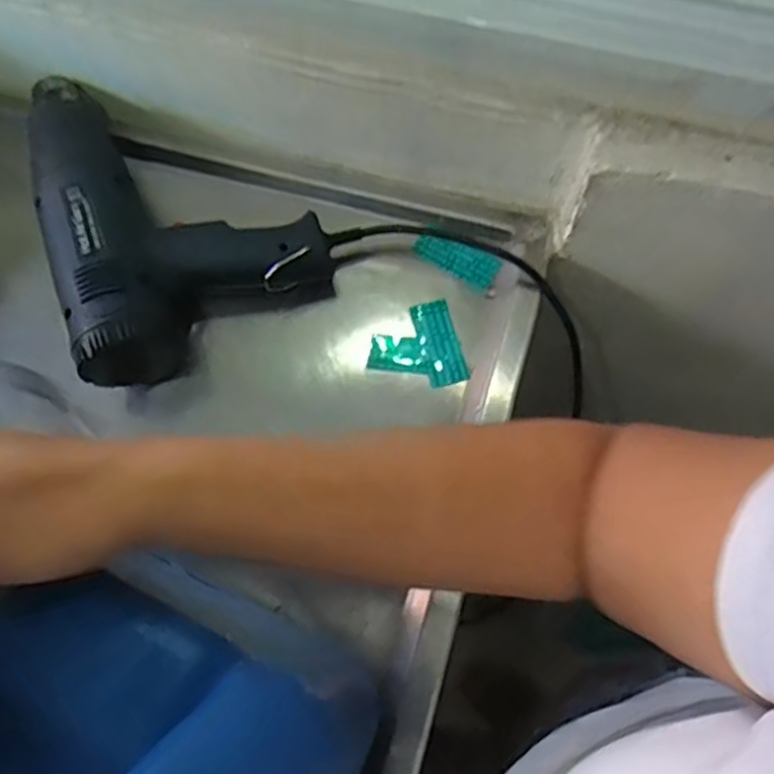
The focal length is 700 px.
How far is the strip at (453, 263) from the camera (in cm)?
54.1
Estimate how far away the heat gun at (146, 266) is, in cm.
52.7
